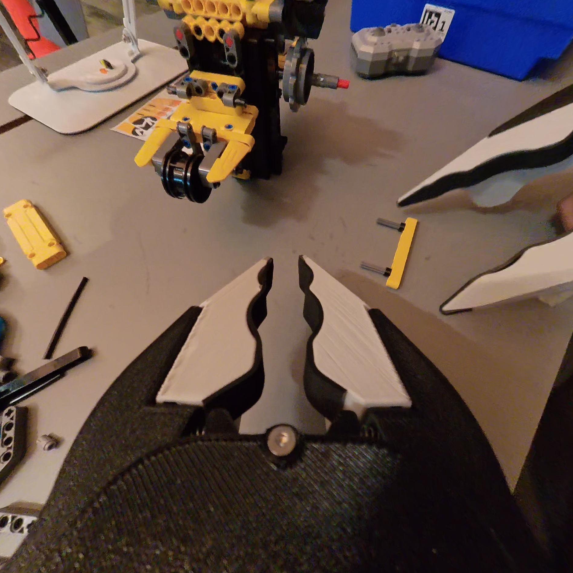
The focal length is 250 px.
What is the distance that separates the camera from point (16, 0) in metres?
1.710

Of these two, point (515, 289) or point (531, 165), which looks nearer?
point (515, 289)

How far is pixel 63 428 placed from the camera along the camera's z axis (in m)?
0.151

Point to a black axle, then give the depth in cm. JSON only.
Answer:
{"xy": [66, 316], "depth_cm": 18.4}

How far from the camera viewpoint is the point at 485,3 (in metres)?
0.281

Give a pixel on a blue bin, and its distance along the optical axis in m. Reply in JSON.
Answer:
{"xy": [499, 31], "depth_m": 0.290}

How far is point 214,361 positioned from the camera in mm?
74

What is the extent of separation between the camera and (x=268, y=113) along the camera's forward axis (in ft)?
0.650

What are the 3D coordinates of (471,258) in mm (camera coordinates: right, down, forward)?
(148, -23, 196)

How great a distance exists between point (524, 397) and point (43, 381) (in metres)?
0.306

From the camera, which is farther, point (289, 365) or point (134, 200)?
point (134, 200)

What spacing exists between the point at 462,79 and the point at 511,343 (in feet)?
1.155

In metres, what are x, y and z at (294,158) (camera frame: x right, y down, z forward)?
(0.008, -0.138, 0.261)

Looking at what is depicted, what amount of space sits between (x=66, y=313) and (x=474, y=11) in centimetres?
53.6

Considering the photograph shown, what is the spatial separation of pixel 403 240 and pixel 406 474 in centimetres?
18.3

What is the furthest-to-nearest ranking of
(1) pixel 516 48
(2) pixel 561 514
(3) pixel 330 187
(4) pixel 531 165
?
(1) pixel 516 48 → (3) pixel 330 187 → (4) pixel 531 165 → (2) pixel 561 514

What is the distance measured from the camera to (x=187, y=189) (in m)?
0.155

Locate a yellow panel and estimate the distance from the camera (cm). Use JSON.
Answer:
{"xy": [33, 233], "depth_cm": 21.4}

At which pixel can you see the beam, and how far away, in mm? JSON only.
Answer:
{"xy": [401, 252], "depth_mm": 194}

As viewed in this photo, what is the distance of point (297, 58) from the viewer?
154mm

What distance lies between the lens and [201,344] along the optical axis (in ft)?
0.261

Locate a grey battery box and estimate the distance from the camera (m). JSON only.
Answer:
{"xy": [395, 53], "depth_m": 0.302}
